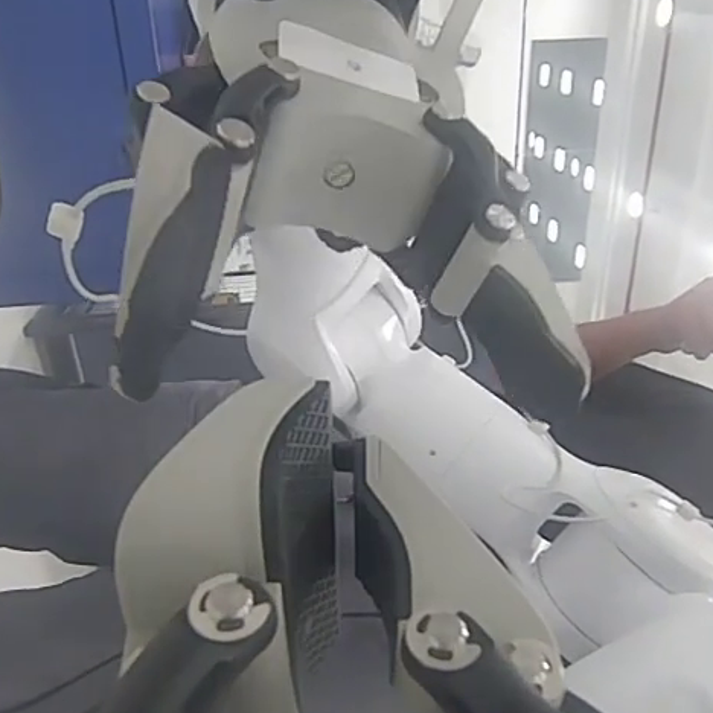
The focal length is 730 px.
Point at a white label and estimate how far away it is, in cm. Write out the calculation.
Pixel: (300, 44)
Edge pixels: (279, 38), (418, 85)
Size in pixels = sqrt((418 - 279)^2 + (85 - 38)^2) = 147 px
True size: about 3.9 cm
Distance from the camera = focal length * true size / size in pixels = 730 * 3.9 / 147 = 19.4 cm
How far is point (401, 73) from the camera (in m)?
0.200
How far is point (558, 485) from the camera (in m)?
0.539
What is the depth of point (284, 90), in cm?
17.4
